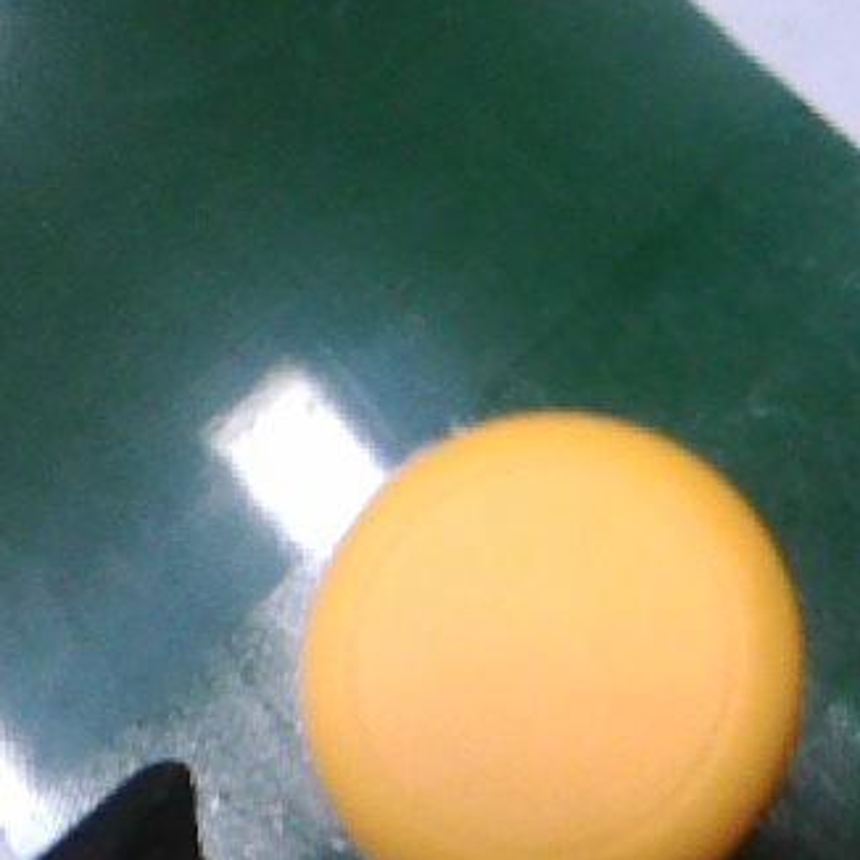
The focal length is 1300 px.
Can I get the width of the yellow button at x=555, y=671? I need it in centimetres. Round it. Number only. 4
